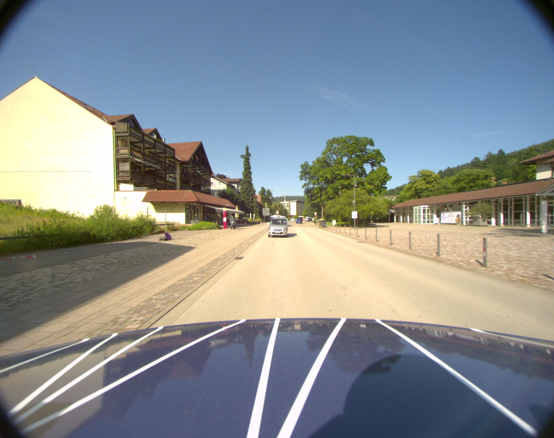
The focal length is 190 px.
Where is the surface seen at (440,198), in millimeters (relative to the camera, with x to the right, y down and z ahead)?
(27629, -3920, 33171)

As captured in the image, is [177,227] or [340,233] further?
[177,227]

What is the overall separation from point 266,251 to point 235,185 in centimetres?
5215

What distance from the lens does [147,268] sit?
22.0 feet

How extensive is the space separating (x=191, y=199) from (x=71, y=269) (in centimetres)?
1769

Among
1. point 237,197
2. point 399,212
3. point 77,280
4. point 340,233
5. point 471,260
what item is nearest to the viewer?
point 77,280

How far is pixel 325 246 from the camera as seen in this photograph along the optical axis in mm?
11201

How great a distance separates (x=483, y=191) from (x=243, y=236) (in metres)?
32.5

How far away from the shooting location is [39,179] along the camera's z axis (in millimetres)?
23351

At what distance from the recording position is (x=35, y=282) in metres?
5.15

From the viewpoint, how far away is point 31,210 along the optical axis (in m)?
22.0

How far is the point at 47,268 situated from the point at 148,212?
64.1ft

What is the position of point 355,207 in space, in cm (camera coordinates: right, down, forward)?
(1061, -187, 2653)

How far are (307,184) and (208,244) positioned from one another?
5068cm

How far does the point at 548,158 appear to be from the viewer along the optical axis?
75.4ft

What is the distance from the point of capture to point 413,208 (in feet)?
128

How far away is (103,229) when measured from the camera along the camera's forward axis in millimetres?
12654

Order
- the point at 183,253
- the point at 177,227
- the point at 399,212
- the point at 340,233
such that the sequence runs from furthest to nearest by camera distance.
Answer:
1. the point at 399,212
2. the point at 177,227
3. the point at 340,233
4. the point at 183,253

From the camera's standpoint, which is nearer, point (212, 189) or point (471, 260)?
point (471, 260)

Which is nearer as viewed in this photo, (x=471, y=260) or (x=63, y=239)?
(x=471, y=260)

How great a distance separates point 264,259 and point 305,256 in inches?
69.7

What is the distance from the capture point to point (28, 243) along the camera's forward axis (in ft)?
31.0

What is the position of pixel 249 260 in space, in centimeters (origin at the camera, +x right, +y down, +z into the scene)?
(-119, 165, 812)
